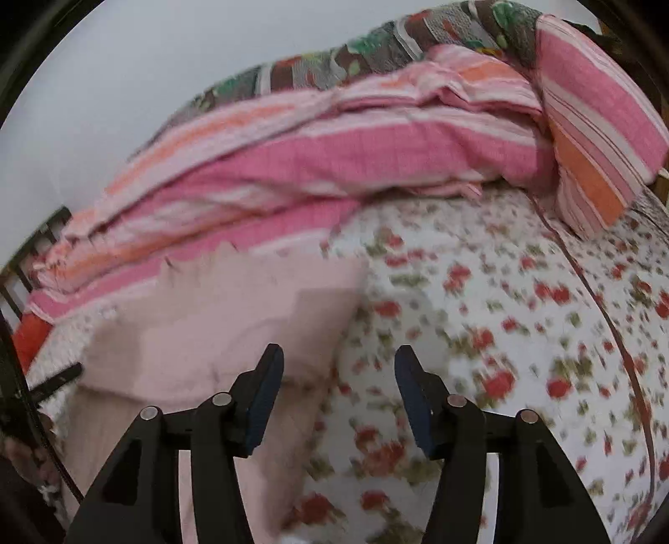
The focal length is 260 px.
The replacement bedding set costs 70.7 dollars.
Find out if the spot at (x=501, y=334) is farther than 0.2m from the camera
Answer yes or no.
no
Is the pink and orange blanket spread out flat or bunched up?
It is bunched up in loose folds across the bed.
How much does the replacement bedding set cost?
The replacement bedding set costs 70.7 dollars.
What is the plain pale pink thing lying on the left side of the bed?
It is a piece of pale pink cloth, possibly a garment.
What is the distance between the camera and the spot at pixel (x=350, y=413)? Answer in m. Leave out the unit.
0.140
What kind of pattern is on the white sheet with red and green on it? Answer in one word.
Floral
Report the point-to-point distance between the spot at pixel (x=275, y=325) and the spot at (x=501, y=334). Answer in m. Leave out the unit.
0.174
